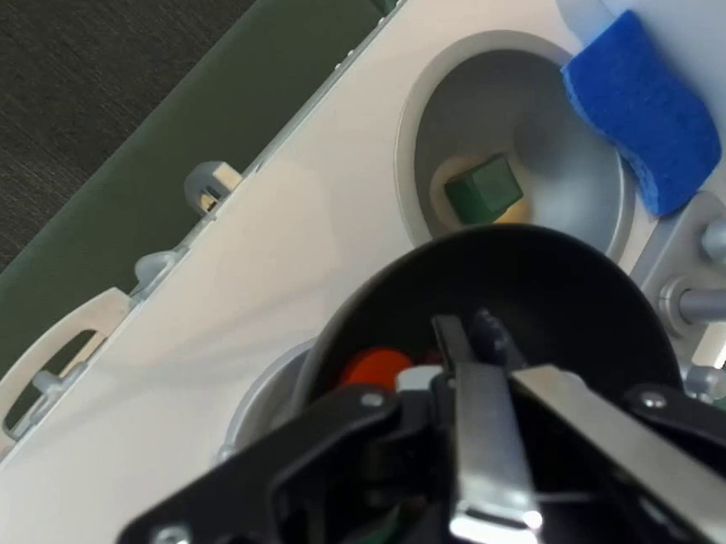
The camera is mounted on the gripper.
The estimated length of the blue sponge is 11.0 cm.
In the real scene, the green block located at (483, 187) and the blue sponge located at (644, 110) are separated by 10.0 cm, point to point.
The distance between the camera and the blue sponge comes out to 35.4 cm.
